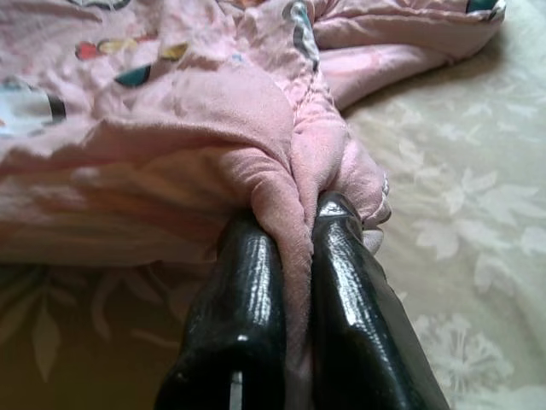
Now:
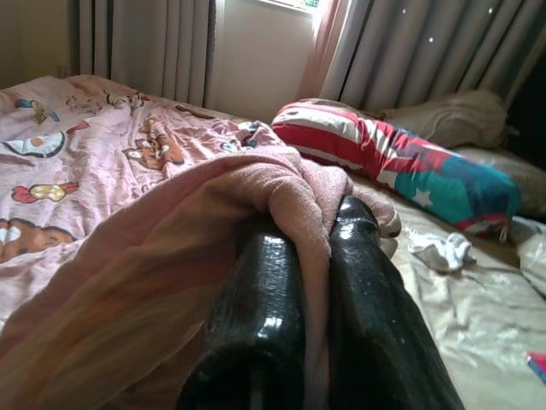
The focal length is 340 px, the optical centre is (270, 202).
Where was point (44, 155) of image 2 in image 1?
[111, 7]
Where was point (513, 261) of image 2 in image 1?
out of view
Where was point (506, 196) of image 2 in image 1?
out of view
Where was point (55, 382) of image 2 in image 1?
moved
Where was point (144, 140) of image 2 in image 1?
out of view
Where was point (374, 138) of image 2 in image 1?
out of view
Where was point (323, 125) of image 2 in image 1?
out of view
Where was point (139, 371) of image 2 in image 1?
moved
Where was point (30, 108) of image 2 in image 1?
out of view
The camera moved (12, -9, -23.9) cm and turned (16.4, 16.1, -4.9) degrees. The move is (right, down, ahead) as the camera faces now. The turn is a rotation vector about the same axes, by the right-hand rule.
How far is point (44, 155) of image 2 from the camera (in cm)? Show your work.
Same point in image 1: (111, 7)
Lens distortion: small
Without the rotation = (111, 7) rotated by (-16.4, -16.1, 4.9) degrees = (21, 82)
Shift in y = 82 - 155 = -73 px
Pixels from centre = 82 - 202 = -120 px
Depth = (focal length × move down - pixels from centre × move ahead) / shift = (340 × (-9) - (-120) × (-23.9)) / (-73) = (-3060 - 2868) / (-73) = -5928 / (-73) = 81.2 cm
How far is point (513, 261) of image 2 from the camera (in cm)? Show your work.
Same point in image 1: out of view, so can't triangulate
Estimated depth ≈ 91.3 cm
